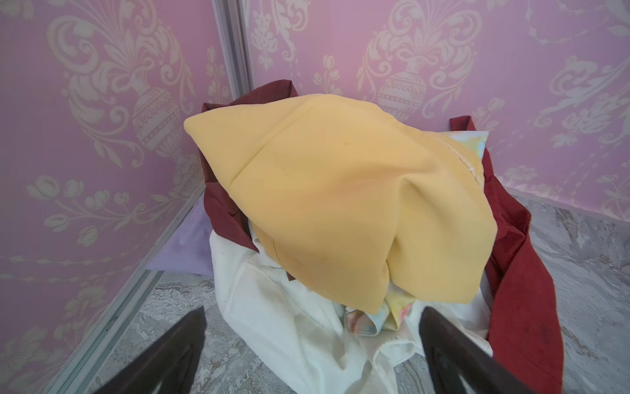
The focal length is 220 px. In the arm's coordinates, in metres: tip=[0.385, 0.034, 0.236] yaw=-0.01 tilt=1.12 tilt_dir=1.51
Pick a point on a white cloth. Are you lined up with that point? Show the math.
White cloth: pixel (287, 322)
Going straight down, the gripper lands at: (294, 351)
Gap right in the picture ≈ -0.008 m
Gap up in the picture ≈ 0.025 m
Picture right, in the arm's axes = (cos(yaw), sin(yaw)) = (cos(-0.01), sin(-0.01)) = (1.000, -0.010)
Picture up, in the arm's axes = (-sin(yaw), cos(yaw)) = (0.010, 1.000)
Move = gap right * picture right + gap up * picture up = -0.008 * (1.000, -0.010) + 0.025 * (0.010, 1.000) = (-0.008, 0.025) m
Target = tip + move = (0.385, 0.034) + (-0.008, 0.025) = (0.377, 0.059) m
Length of the move = sqrt((-0.008)^2 + 0.025^2) = 0.026 m
Lined up (within 0.02 m)? 0.026 >= 0.02, so no
